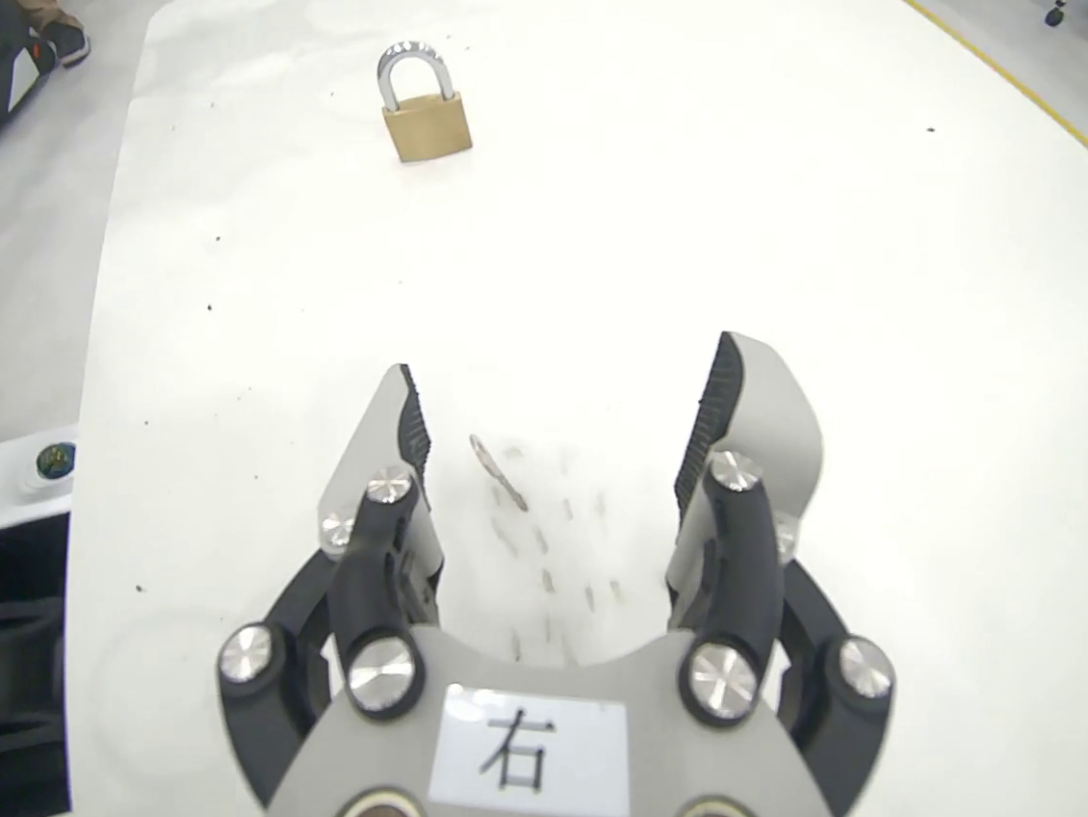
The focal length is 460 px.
- Tell me the actual length of the brass padlock at (424,124). Answer in inches.
- Around 2.4 inches.
- Need the closer of the counter at (684,165) and the key at (495,470) to the camera.
- The key.
- the brass padlock at (424,124) how wide
Answer in inches.
- Around 1.7 inches.
